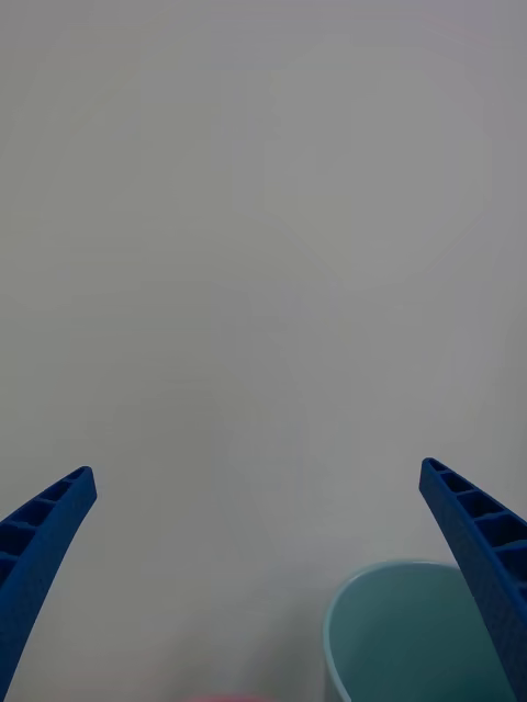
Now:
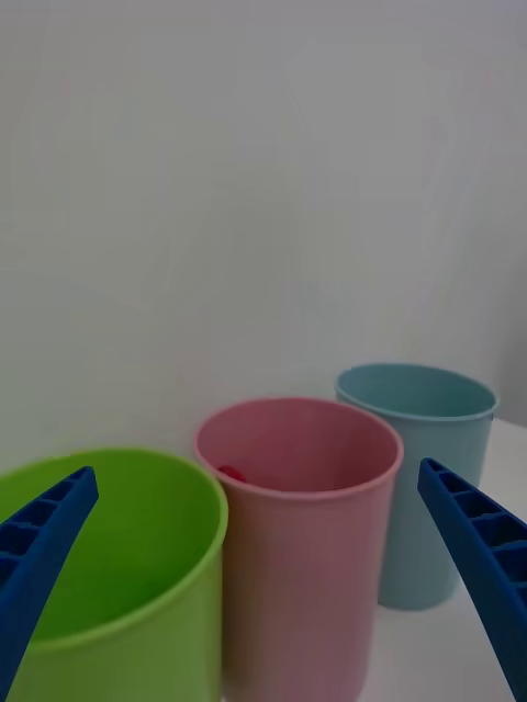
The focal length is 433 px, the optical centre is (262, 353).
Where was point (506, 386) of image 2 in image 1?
out of view
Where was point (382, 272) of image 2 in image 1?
[398, 399]
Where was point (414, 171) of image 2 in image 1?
[442, 256]
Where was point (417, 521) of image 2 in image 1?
out of view
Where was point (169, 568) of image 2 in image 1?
out of view
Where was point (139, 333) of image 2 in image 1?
out of view
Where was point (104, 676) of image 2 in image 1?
out of view
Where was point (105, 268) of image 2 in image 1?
out of view
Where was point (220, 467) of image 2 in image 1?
out of view
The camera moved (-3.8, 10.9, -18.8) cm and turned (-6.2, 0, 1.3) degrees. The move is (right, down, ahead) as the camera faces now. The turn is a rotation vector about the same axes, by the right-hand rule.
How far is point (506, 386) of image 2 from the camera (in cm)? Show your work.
Same point in image 1: out of view, so can't triangulate
Depth ≈ 97.6 cm
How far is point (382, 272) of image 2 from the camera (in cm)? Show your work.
Same point in image 1: (398, 399)
Lens distortion: small
Corrected for the turn = (398, 399) rotated by (6.2, 0, -1.3) degrees = (398, 349)
Disparity in y = 349 − 272 = 77 px
Pixels from centre = 349 − 353 = -4 px
Depth = (focal length × move down − pixels from centre × move ahead) / disparity = (433 × 10.9 − (-4) × (-18.8)) / 77 = (4719.7 − 75.2) / 77 = 4644.5 / 77 = 60.3 cm
